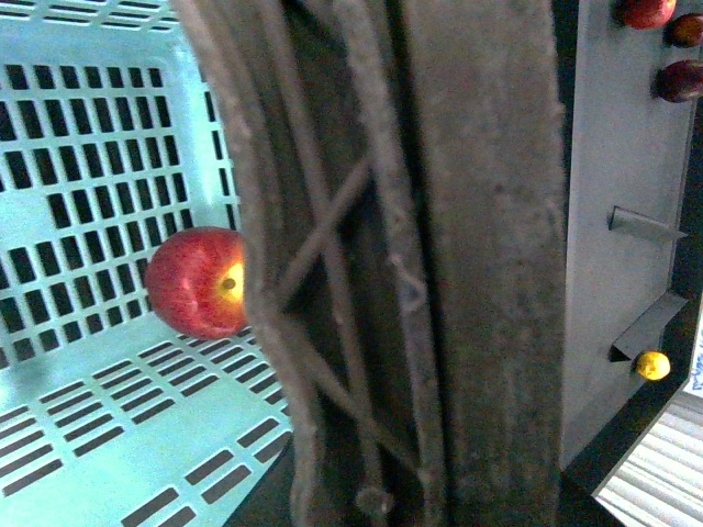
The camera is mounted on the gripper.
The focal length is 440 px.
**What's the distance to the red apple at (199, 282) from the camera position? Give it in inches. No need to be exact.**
Roughly 10 inches.

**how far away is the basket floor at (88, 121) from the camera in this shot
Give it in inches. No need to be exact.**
Roughly 10 inches.

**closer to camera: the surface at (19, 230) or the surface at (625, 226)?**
The surface at (19, 230).

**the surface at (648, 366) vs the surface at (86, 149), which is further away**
The surface at (648, 366).

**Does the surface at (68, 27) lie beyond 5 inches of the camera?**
Yes.

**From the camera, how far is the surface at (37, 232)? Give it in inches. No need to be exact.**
Roughly 10 inches.

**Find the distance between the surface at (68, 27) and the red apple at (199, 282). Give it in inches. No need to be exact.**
Roughly 6 inches.

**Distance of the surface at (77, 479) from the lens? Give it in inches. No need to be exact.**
Roughly 8 inches.

